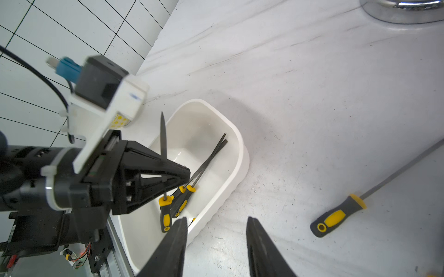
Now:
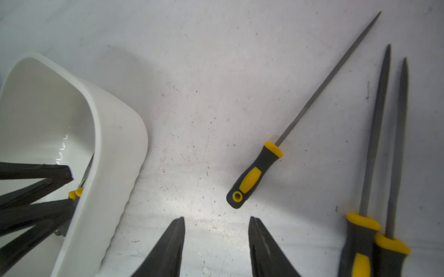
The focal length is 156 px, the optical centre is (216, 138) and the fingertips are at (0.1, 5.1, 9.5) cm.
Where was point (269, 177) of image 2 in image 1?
[350, 222]
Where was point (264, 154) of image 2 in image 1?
[350, 202]
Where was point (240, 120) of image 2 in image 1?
[328, 172]
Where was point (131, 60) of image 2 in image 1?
[245, 110]
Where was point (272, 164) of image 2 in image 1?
[355, 212]
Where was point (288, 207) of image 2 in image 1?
[366, 253]
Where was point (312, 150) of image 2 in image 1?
[393, 212]
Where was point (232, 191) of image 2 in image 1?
[316, 222]
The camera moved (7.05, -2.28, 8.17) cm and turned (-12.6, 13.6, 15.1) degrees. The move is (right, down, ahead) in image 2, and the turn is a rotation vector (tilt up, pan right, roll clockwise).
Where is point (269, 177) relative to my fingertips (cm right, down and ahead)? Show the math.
Match in image 1: (350, 222)
Lens distortion: small
Corrected for the turn = (350, 222) rotated by (12.6, -13.6, -15.1) degrees = (299, 148)
Shift in x = 299 - 269 = 30 px
Pixels from centre = 299 - 216 = 83 px
Depth = (focal length * move right - pixels from centre * move ahead) / shift = (156 * 7.05 - 83 * 8.17) / 30 = (1099.8 - 678.11) / 30 = 421.69 / 30 = 14.1 cm
Right of the camera ≈ 4.8 cm
Down from the camera ≈ 3.3 cm
From the fingertips = (right, down, depth) - fingertips = (4.8, 3.3, 14.1) - (0.1, 5.1, 9.5) = (4.7, -1.8, 4.6) cm
Between the fingers? no
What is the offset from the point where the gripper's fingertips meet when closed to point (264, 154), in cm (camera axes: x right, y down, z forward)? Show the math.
Match in image 1: (350, 202)
Lens distortion: small
Corrected for the turn = (350, 202) rotated by (12.6, -13.6, -15.1) degrees = (298, 133)
Shift in x = 298 - 264 = 34 px
Pixels from centre = 298 - 216 = 82 px
Depth = (focal length * move right - pixels from centre * move ahead) / shift = (156 * 7.05 - 82 * 8.17) / 34 = (1099.8 - 669.94) / 34 = 429.86 / 34 = 12.6 cm
Right of the camera = (x - centre x) * depth / focal length = (264 - 216) * 12.6 / 156 = 3.9 cm
Down from the camera = (y - centre y) * depth / focal length = (154 - 138) * 12.6 / 156 = 1.3 cm
From the fingertips = (right, down, depth) - fingertips = (3.9, 1.3, 12.6) - (0.1, 5.1, 9.5) = (3.8, -3.8, 3.1) cm
Between the fingers? no
